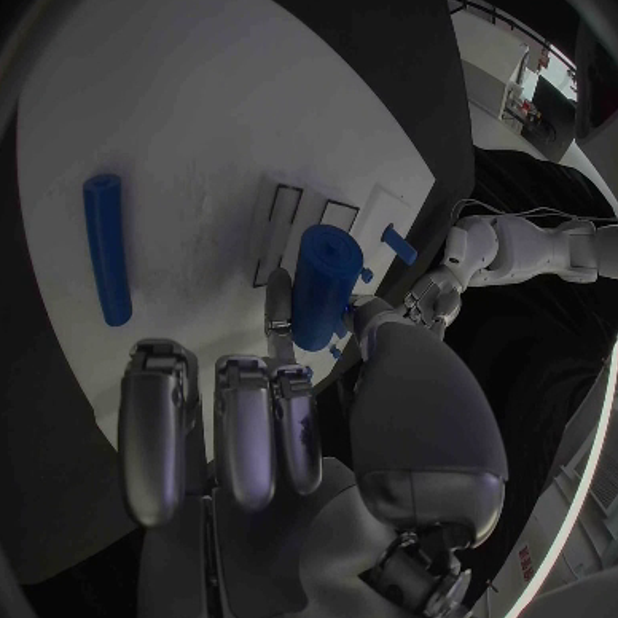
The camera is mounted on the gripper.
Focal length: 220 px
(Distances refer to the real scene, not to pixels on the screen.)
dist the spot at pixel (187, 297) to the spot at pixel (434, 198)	15.1 inches
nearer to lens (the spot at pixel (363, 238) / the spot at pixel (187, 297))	The spot at pixel (187, 297)
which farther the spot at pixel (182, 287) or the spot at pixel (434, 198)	The spot at pixel (434, 198)
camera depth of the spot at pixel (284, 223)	4.9 inches
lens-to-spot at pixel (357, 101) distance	4.6 inches
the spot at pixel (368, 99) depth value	4.8 inches
